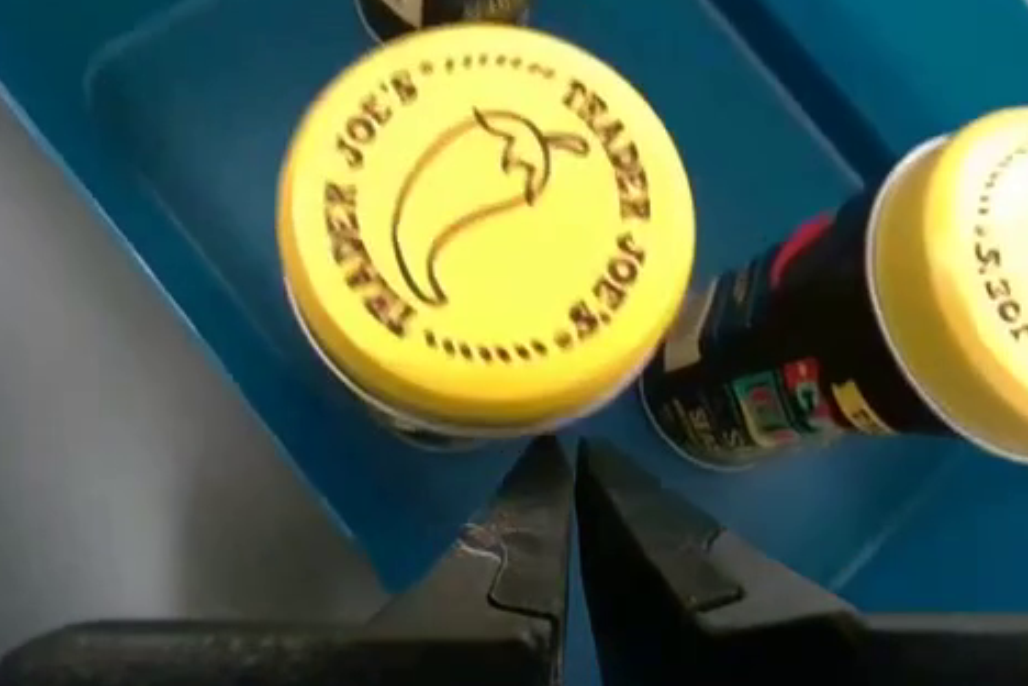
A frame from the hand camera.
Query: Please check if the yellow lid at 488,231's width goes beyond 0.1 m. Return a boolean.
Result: False
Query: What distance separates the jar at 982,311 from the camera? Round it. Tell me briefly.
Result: Estimated at 0.09 m.
